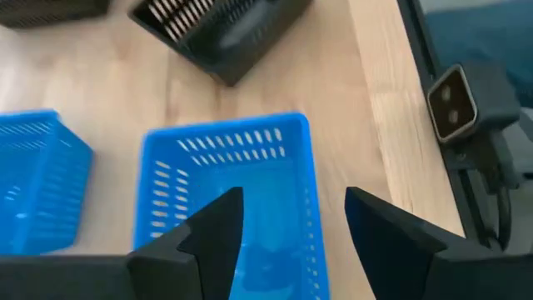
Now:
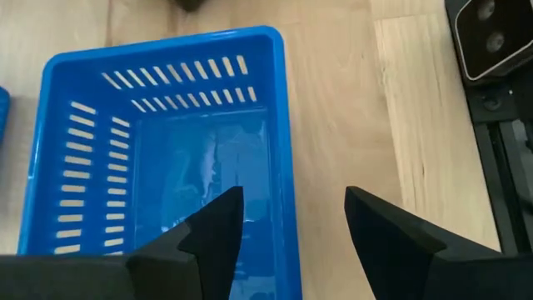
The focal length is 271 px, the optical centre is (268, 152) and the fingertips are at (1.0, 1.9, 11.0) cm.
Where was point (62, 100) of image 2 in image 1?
[151, 160]
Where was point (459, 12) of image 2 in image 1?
[429, 93]
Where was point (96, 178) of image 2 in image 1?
[170, 216]
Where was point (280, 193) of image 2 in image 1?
[306, 222]
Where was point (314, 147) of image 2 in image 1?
[328, 188]
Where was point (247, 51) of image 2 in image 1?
[283, 127]
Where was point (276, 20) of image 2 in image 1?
[296, 94]
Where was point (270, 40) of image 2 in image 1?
[300, 122]
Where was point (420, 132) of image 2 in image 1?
[408, 176]
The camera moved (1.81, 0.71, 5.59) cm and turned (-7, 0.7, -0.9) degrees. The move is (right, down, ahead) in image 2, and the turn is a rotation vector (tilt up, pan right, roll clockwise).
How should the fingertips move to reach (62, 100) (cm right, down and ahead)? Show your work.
Same point in image 1: (151, 160)
Lens distortion: small
Corrected for the turn = (151, 160) rotated by (7, -0.7, 0.9) degrees = (147, 125)
Disparity in x = 147 - 62 = 85 px
Pixels from centre = 147 - 268 = -121 px
Depth = (focal length * move right - pixels from centre * move ahead) / disparity = (271 * 1.81 - (-121) * 5.59) / 85 = (490.51 - (-676.39)) / 85 = 1166.9 / 85 = 13.7 cm
Right of the camera: about -10.6 cm
Down from the camera: about -2.7 cm
From the fingertips = (right, down, depth) - fingertips = (-10.6, -2.7, 13.7) - (1.0, 1.9, 11.0) = (-11.6, -4.6, 2.7) cm
Is that point where the fingertips would close? no
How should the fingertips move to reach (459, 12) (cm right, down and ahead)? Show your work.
Same point in image 1: (429, 93)
Lens distortion: small
Corrected for the turn = (429, 93) rotated by (7, -0.7, 0.9) degrees = (431, 60)
Disparity in y = 60 - 12 = 48 px
Pixels from centre = 60 - 152 = -92 px
Depth = (focal length * move down - pixels from centre * move ahead) / disparity = (271 * 0.71 - (-92) * 5.59) / 48 = (192.41 - (-514.28)) / 48 = 706.69 / 48 = 14.7 cm
Right of the camera: about 10.5 cm
Down from the camera: about -7.7 cm
From the fingertips = (right, down, depth) - fingertips = (10.5, -7.7, 14.7) - (1.0, 1.9, 11.0) = (9.5, -9.6, 3.7) cm
Is that point where the fingertips would close? no
